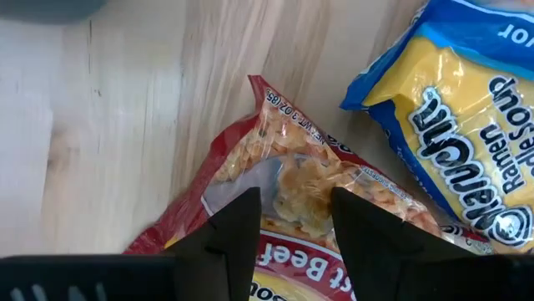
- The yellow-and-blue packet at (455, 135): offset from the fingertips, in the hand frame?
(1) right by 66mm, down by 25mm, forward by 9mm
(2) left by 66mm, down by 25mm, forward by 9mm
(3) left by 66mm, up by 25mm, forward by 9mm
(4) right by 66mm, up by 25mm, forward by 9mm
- 4
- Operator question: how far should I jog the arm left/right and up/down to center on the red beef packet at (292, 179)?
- left by 1mm, up by 9mm
